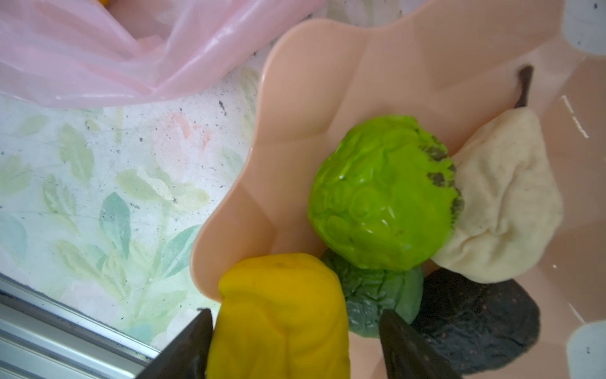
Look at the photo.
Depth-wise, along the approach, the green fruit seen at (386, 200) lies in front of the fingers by 1.6 centimeters.
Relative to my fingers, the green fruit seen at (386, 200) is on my right.
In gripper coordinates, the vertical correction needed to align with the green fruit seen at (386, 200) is 4.8 centimeters up.
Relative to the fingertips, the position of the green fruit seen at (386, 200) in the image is higher.
